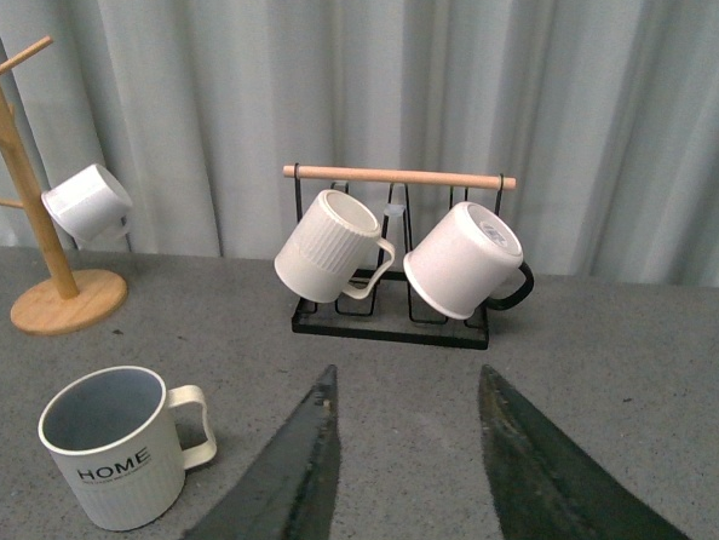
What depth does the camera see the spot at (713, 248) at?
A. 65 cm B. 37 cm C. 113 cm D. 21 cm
A. 65 cm
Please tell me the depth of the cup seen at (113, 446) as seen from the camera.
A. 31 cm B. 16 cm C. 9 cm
A. 31 cm
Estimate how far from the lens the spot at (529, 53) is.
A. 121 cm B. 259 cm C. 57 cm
C. 57 cm
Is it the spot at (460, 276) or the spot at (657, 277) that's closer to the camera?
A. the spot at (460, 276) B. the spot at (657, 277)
A. the spot at (460, 276)
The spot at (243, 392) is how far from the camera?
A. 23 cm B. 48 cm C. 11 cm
B. 48 cm
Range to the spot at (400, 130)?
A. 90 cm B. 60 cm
B. 60 cm
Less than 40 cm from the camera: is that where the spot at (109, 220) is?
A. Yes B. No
B. No
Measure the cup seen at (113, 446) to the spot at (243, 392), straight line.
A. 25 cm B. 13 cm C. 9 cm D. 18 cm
D. 18 cm
